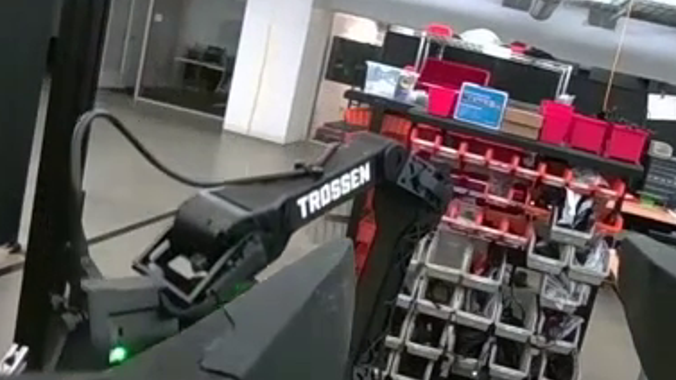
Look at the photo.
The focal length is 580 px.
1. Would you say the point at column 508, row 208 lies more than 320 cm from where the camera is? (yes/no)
no
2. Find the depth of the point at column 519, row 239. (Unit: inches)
87.2 in
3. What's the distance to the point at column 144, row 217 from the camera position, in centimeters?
404.4 cm
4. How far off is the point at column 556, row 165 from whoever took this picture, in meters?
2.124 m
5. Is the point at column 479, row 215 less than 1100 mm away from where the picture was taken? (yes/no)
no
